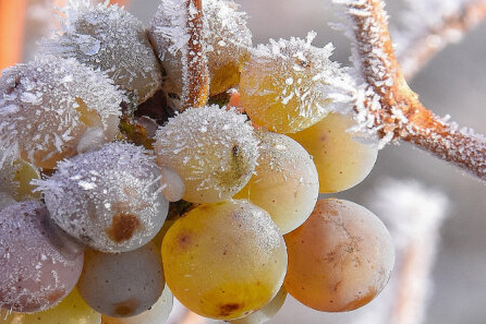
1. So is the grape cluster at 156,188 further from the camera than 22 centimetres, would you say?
no
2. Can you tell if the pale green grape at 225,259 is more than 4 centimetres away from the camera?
yes
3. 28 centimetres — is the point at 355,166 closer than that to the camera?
yes
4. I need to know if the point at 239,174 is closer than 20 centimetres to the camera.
yes
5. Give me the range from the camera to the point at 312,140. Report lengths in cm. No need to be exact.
~11 centimetres
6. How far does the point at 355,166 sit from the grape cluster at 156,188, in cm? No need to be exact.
~3 centimetres
